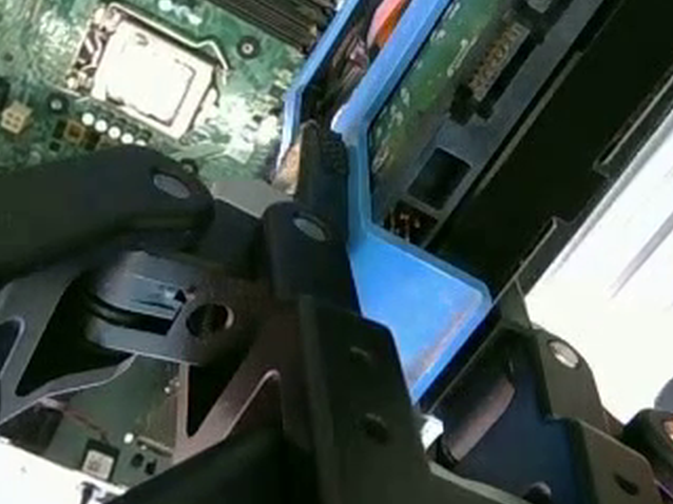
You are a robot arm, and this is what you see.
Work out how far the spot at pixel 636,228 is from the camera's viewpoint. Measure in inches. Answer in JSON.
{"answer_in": 19.0}
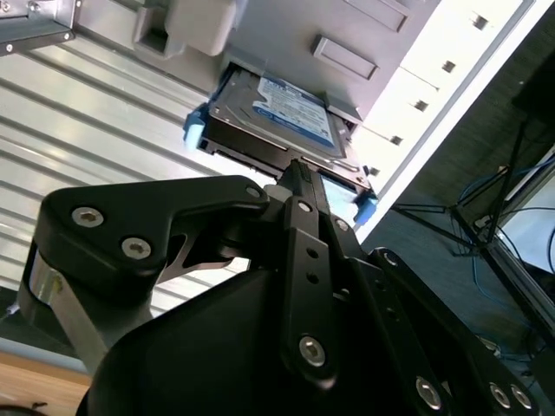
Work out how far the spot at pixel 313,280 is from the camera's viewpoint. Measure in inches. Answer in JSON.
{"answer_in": 3.4}
